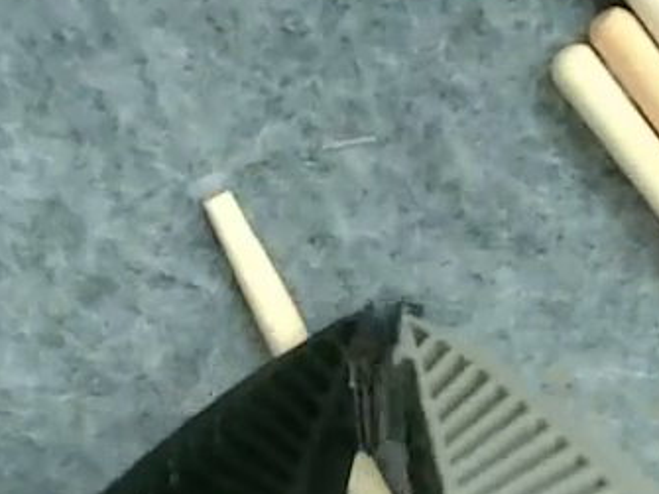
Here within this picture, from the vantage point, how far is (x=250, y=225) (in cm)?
11.4

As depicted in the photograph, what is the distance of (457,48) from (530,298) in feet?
0.112

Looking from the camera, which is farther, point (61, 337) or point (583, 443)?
point (61, 337)

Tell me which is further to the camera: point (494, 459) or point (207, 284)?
point (207, 284)

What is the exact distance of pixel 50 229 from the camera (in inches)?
4.59

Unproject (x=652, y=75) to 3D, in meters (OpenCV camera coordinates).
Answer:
(0.037, -0.020, 0.100)

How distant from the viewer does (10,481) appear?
0.433 feet

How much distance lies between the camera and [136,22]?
0.106m

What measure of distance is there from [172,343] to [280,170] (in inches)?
1.13

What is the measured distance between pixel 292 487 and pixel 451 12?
0.185 feet

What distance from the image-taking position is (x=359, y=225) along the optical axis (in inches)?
4.45

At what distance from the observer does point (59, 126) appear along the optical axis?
0.365ft

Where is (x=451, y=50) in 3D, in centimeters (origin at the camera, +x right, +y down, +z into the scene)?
(1.4, -2.3, 10.4)

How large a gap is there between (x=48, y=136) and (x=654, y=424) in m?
0.088

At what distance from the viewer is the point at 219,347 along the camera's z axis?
4.78 inches

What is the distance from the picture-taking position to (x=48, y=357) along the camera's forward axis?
0.406 feet

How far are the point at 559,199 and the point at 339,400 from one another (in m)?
0.037

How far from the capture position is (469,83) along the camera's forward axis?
0.105m

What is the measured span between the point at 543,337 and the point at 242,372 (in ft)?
0.134

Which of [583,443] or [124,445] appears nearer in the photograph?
[583,443]

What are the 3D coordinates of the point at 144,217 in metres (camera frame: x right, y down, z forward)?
(-0.023, -0.004, 0.115)
